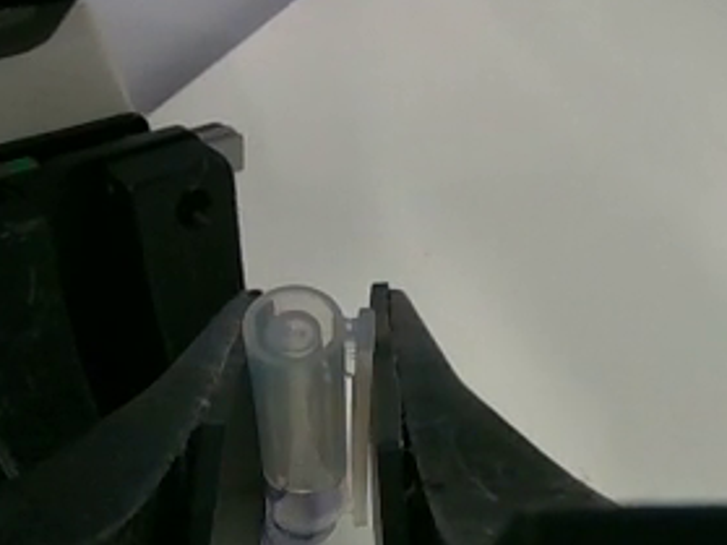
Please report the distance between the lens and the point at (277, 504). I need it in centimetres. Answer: About 13.5 cm.
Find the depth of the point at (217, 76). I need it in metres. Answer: The depth is 0.674 m.
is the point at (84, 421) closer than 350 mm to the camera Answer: yes
